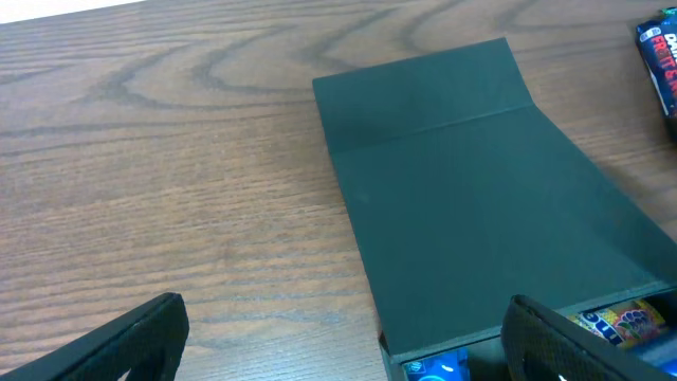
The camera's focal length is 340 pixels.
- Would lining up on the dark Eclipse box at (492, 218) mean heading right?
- Yes.
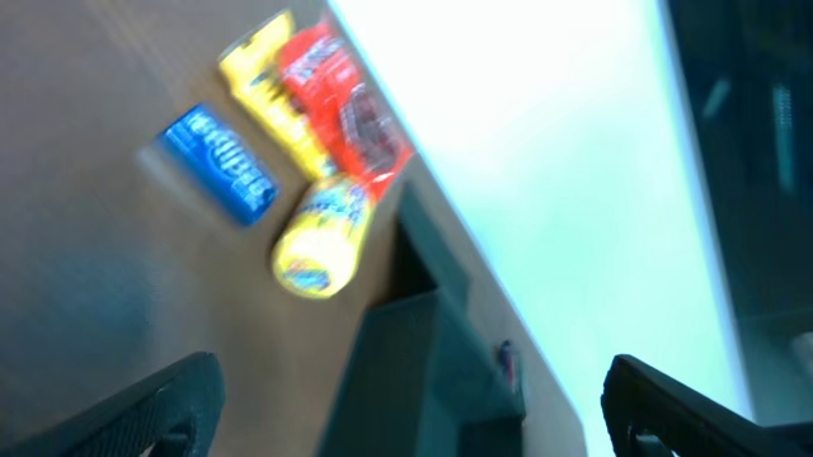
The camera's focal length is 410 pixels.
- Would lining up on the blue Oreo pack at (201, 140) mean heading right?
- No.
